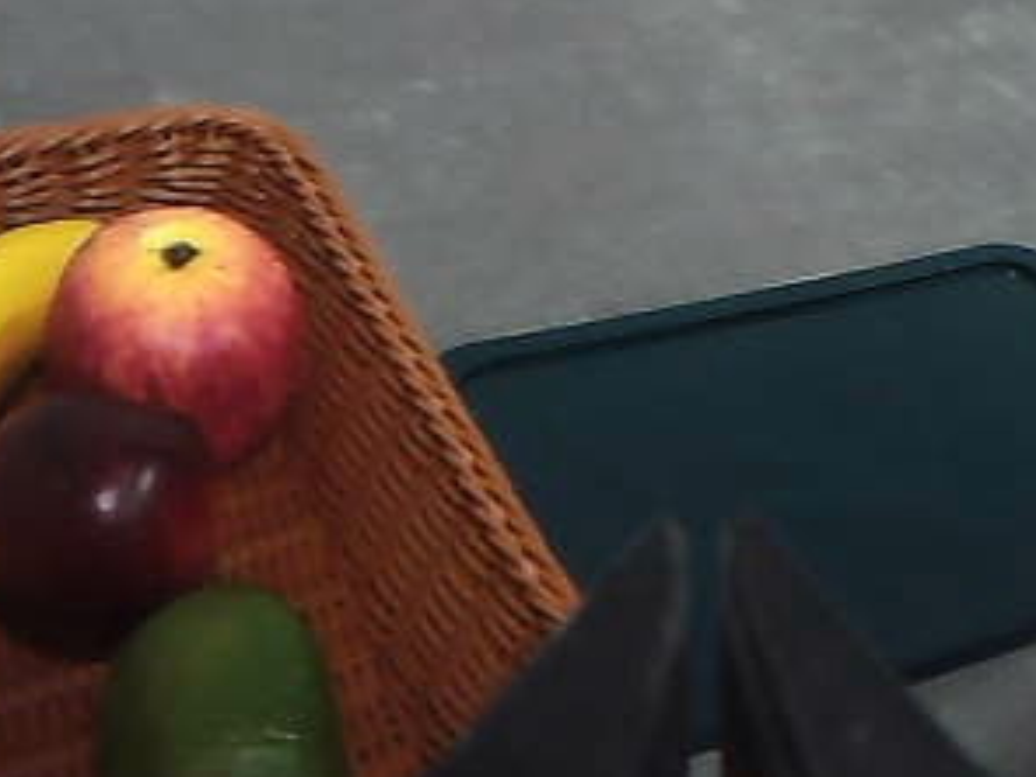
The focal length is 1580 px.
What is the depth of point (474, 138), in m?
0.65
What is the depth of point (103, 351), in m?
0.43
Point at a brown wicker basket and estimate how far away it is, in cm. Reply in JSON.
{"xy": [418, 481], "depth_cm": 43.5}
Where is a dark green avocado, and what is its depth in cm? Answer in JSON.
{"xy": [222, 757], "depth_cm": 34.8}
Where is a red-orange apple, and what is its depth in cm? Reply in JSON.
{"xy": [180, 330], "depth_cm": 43.1}
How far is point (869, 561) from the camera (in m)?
0.51
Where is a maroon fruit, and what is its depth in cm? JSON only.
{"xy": [78, 519], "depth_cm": 38.9}
